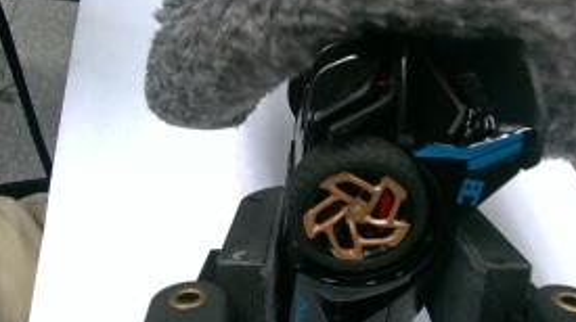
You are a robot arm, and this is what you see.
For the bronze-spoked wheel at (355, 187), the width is 2.2 cm.
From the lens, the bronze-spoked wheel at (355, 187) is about 7.1 cm away.
